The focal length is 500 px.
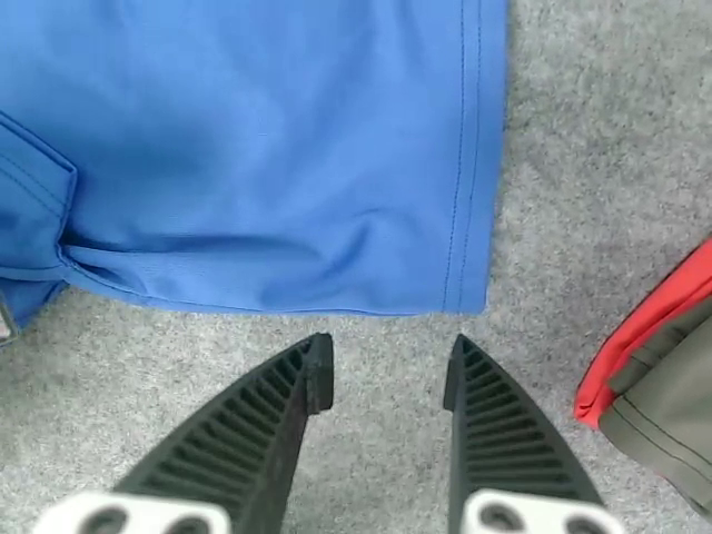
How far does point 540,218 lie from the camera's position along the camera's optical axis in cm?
24.6

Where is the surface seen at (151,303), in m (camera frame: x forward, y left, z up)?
(0.244, 0.105, -0.017)

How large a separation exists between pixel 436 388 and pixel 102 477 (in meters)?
0.183

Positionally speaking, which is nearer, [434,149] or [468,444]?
[468,444]

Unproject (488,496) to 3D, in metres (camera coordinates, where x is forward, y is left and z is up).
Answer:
(0.079, -0.019, -0.036)

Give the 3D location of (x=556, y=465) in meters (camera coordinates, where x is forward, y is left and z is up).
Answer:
(0.092, -0.034, -0.036)

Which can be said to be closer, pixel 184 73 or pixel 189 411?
pixel 184 73

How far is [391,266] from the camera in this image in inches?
9.65

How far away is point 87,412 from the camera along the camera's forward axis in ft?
0.850

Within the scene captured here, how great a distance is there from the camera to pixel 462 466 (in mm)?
93

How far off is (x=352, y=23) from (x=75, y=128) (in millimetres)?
132

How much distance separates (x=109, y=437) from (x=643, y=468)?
0.290m

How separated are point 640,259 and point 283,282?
178 mm

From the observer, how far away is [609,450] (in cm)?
27.7

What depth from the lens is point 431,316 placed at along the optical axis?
25.5cm

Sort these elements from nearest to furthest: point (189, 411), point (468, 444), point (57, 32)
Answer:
1. point (468, 444)
2. point (57, 32)
3. point (189, 411)

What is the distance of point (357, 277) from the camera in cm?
24.3

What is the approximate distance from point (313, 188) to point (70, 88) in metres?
0.115

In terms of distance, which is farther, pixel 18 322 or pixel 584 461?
pixel 584 461

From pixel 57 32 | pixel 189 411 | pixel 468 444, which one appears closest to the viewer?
pixel 468 444

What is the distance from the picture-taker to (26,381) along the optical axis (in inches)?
10.01

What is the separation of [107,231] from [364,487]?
184mm

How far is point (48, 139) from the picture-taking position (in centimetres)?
22.5
